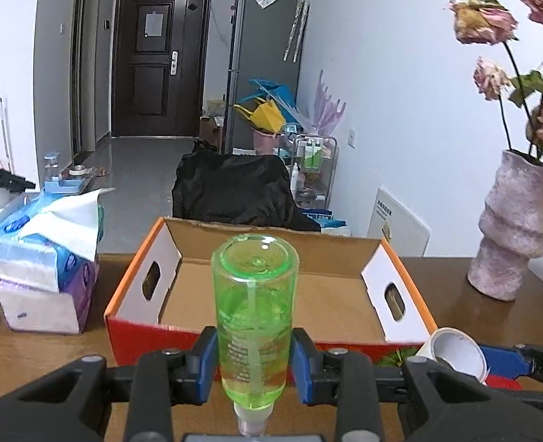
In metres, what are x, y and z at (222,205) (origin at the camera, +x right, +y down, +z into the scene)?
(-0.205, -0.066, 1.522)

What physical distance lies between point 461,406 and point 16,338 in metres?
0.44

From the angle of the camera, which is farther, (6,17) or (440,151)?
(6,17)

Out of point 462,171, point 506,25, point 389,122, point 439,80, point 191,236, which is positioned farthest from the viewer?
point 389,122

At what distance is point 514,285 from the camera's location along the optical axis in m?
0.52

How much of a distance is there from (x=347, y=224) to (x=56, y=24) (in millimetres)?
2660

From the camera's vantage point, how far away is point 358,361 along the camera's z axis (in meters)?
0.10

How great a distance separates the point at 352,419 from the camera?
66 mm

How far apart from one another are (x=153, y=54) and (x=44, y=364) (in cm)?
454.5

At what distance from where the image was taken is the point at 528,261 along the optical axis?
1.676 ft

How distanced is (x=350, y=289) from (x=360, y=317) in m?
0.07

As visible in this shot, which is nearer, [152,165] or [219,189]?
[219,189]

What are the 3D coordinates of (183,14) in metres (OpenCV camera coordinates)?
(-1.054, -2.587, 3.923)

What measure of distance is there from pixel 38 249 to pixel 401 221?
1.28m

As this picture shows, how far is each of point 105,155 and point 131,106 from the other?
1.03 metres

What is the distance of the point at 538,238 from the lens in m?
0.47

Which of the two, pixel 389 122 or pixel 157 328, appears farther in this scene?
pixel 389 122

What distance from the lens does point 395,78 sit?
1.42m

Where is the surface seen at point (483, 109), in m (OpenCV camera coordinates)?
(0.631, -0.339, 0.915)

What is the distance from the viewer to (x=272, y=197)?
1550mm

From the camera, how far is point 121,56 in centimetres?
397.5

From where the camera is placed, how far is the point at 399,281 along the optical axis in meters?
0.45

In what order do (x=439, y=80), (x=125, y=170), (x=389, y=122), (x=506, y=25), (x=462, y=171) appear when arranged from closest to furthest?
(x=506, y=25) < (x=462, y=171) < (x=439, y=80) < (x=389, y=122) < (x=125, y=170)
